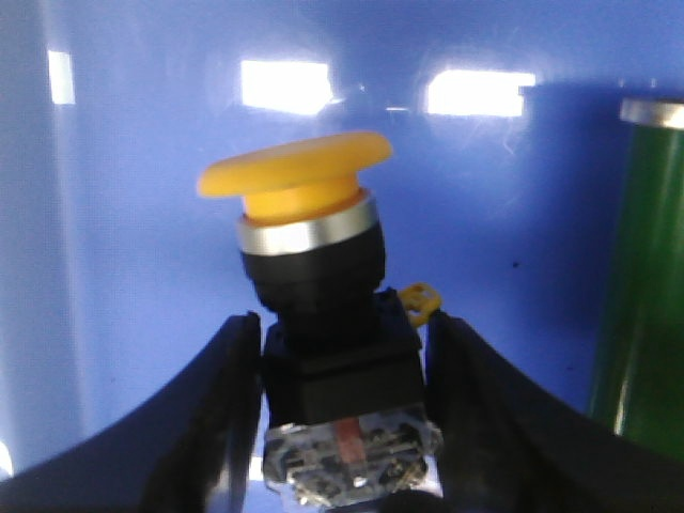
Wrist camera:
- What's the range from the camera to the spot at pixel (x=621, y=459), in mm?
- 67mm
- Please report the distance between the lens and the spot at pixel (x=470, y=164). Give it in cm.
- 17.5cm
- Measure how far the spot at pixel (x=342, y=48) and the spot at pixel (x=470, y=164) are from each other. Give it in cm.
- 5.6cm
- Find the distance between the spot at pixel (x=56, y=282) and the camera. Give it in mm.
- 193mm
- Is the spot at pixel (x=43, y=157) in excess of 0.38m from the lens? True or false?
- false
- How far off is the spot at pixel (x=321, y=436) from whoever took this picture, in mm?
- 107mm
